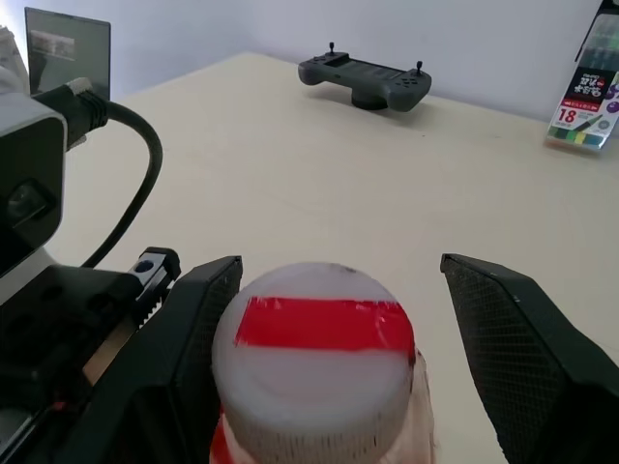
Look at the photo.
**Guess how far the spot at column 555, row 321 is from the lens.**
around 6.5 cm

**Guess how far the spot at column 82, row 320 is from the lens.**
around 11.1 cm

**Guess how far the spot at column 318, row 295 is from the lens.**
around 7.9 cm

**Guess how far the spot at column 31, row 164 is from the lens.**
around 9.6 cm

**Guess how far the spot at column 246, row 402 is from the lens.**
around 6.5 cm

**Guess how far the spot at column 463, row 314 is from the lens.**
around 9.0 cm

